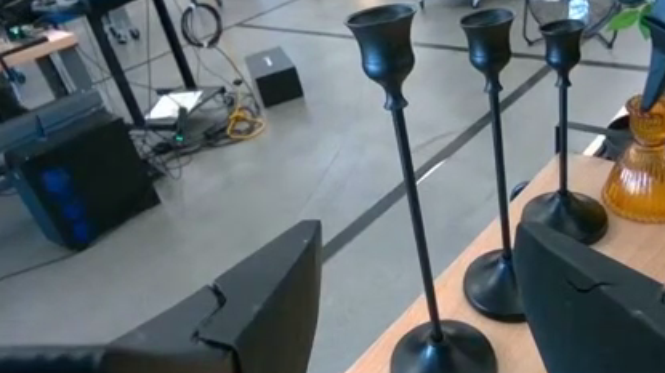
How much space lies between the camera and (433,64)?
3226mm

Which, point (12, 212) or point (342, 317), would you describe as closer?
point (342, 317)

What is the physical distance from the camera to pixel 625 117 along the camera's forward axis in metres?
0.609

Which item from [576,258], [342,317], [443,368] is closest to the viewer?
[576,258]

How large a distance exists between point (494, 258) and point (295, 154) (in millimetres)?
2401

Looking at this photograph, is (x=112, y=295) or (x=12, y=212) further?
(x=12, y=212)

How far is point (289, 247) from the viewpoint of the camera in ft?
0.303

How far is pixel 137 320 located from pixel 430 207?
1.193 meters

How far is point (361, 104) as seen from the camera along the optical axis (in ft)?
9.874

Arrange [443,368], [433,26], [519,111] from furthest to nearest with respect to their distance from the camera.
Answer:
[433,26]
[519,111]
[443,368]

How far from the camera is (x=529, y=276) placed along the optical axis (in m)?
0.096

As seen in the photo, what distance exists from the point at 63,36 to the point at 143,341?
2887 millimetres

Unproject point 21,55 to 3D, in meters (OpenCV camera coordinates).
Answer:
(-1.417, -0.605, 2.440)

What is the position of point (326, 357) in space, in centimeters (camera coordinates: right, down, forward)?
(-1.6, 53.1, 166.0)

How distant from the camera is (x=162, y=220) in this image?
2556 millimetres

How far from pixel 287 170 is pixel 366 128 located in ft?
1.571

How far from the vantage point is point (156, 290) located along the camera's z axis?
2.128 meters

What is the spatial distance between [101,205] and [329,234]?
1145 millimetres

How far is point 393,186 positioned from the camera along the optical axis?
2289 millimetres

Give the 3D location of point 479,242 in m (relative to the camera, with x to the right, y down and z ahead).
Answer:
(0.124, 0.047, 0.430)

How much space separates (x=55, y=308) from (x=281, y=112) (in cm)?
160.0

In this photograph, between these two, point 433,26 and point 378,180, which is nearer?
point 378,180

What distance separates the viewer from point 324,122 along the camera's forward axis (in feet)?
9.730
